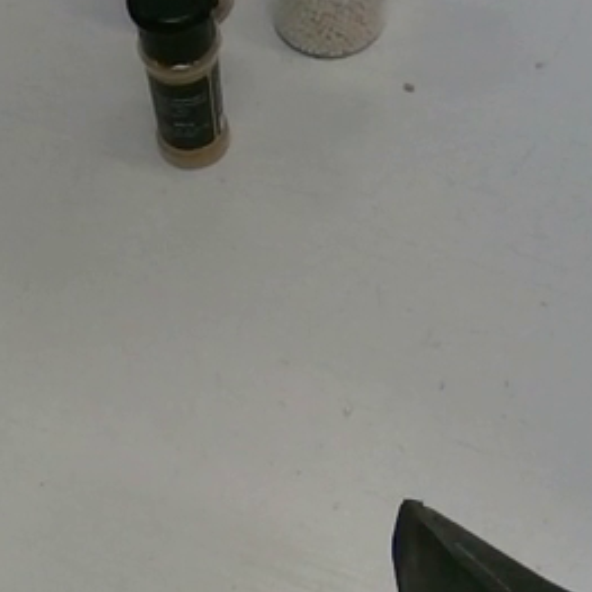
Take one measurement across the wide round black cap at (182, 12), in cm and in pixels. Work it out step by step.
Physical size ≈ 3.7 cm
Edges: (129, 12), (212, 12)
Size in pixels = 212 - 129 = 83 px
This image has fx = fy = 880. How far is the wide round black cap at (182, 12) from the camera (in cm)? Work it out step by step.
Depth = focal length · physical size / size in pixels = 880 · 3.7 / 83 = 39.2 cm
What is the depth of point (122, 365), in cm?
44.6
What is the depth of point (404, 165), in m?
0.473
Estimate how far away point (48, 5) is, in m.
0.536
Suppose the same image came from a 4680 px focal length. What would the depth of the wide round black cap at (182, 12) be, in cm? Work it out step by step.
Depth = focal length · physical size / size in pixels = 4680 · 3.7 / 83 = 208.6 cm
